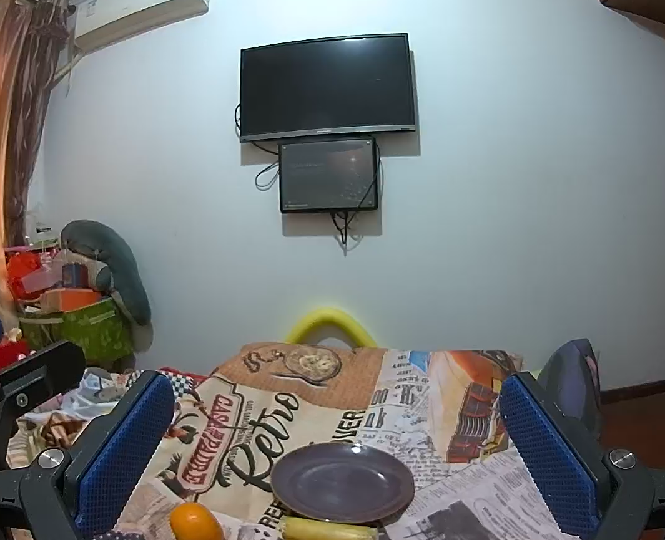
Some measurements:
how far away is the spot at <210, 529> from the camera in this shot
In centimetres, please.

33.5 centimetres.

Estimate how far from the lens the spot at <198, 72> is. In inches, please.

61.9 inches.

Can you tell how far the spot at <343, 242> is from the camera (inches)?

62.5 inches.

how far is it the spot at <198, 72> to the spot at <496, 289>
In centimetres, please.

166.1 centimetres.

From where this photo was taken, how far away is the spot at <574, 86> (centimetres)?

134.3 centimetres.

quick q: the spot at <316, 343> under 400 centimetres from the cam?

Yep.

